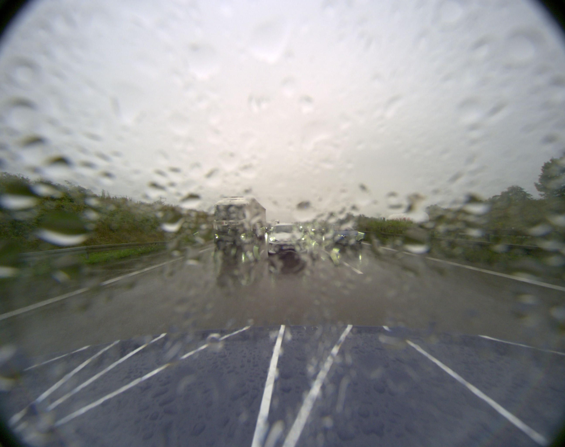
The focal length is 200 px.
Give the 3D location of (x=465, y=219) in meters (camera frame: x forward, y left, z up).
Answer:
(36.58, -33.56, 1.16)

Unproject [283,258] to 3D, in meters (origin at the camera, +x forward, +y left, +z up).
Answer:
(9.42, 0.02, -1.55)

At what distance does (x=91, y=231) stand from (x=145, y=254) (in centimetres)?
524

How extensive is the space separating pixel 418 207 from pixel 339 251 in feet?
202

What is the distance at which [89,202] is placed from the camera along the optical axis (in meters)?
17.2

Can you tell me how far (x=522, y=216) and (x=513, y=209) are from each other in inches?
196

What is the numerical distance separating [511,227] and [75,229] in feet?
153

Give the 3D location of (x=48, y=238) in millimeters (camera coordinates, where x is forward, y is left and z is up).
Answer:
(10777, 12753, -668)

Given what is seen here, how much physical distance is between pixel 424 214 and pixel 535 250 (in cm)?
2605

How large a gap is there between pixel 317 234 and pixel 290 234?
59.3ft

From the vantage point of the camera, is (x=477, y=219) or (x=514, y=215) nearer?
(x=514, y=215)

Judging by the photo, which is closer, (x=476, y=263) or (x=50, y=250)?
(x=476, y=263)

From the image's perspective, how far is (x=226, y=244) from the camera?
14.1m

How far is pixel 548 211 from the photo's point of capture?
2645 cm

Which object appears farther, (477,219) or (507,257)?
(477,219)

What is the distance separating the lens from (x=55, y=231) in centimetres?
1150

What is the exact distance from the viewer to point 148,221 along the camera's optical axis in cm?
2094

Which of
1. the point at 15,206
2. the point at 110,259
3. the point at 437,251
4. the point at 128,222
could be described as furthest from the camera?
the point at 128,222

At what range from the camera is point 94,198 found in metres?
18.7

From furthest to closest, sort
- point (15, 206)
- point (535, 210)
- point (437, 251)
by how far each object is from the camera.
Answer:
point (535, 210) → point (15, 206) → point (437, 251)

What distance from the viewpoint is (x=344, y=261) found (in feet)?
27.7

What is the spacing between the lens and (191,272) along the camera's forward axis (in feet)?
23.7

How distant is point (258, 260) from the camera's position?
9.28 meters
